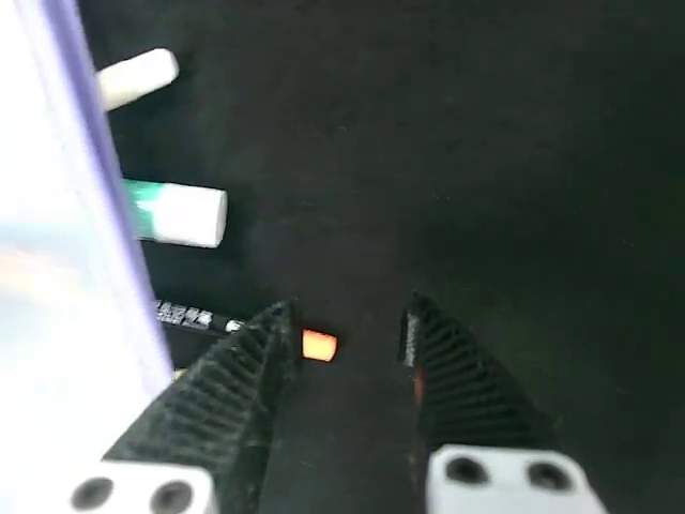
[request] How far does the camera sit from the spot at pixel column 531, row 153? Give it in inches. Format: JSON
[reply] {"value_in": 7.4}
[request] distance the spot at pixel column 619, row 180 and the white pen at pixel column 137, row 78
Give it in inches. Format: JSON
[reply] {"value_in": 7.3}
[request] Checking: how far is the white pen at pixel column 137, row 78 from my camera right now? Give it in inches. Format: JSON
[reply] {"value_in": 6.8}
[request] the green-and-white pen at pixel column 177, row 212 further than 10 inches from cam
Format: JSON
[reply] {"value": false}
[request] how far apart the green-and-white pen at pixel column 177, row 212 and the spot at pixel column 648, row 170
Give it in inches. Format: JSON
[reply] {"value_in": 7.2}
